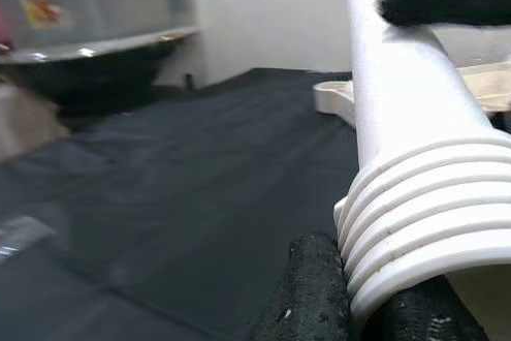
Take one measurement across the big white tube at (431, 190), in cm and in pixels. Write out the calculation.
Physical size ≈ 3.8 cm
Edge pixels: (348, 259), (503, 133)
Size in the image = √((503 − 348)² + (259 − 133)²) = 200 px
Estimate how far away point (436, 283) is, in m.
0.064
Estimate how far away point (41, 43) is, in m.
0.838
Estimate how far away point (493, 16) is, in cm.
14.1
